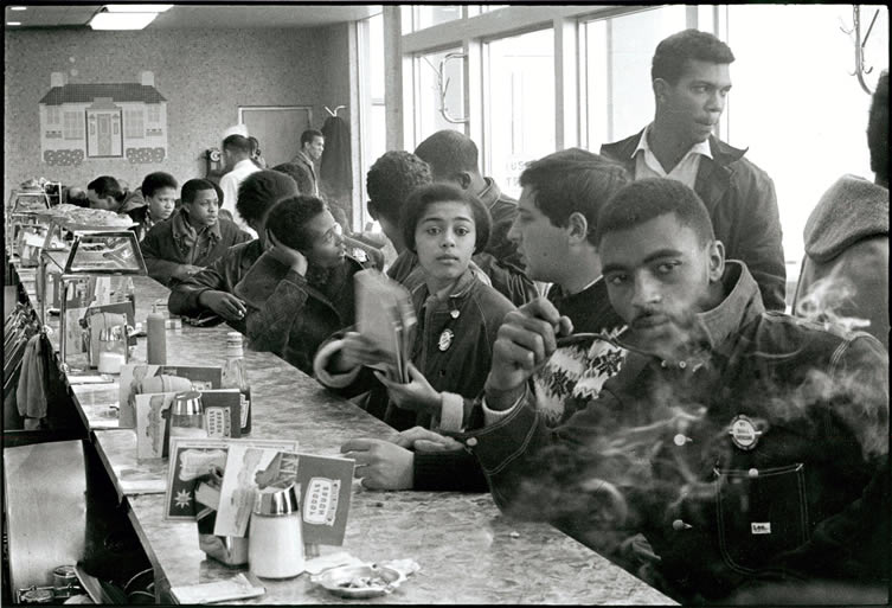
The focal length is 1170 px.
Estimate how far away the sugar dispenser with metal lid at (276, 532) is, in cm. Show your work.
Endpoints: (277, 485), (277, 580)
Actual span ~ 15.4 cm
Span in pixels = 580 - 485 = 95 px
Distance from the camera = focal length * actual span / span in pixels = 1170 * 15.4 / 95 = 189.7 cm
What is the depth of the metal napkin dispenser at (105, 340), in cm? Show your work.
Endpoints: (95, 313), (95, 367)
Actual span ~ 17.9 cm
Span in pixels = 367 - 313 = 54 px
Distance from the camera = focal length * actual span / span in pixels = 1170 * 17.9 / 54 = 387.8 cm
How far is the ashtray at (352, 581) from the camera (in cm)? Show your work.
Endpoints: (315, 585), (405, 575)
Actual span ~ 14.4 cm
Span in pixels = sqrt((405 - 315)**2 + (585 - 575)**2) = 91 px
Distance from the camera = focal length * actual span / span in pixels = 1170 * 14.4 / 91 = 185.1 cm
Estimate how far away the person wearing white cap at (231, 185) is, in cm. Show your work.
Endpoints: (244, 134), (239, 226)
Actual span ~ 25.3 cm
Span in pixels = sqrt((244 - 239)**2 + (226 - 134)**2) = 92 px
Distance from the camera = focal length * actual span / span in pixels = 1170 * 25.3 / 92 = 321.8 cm
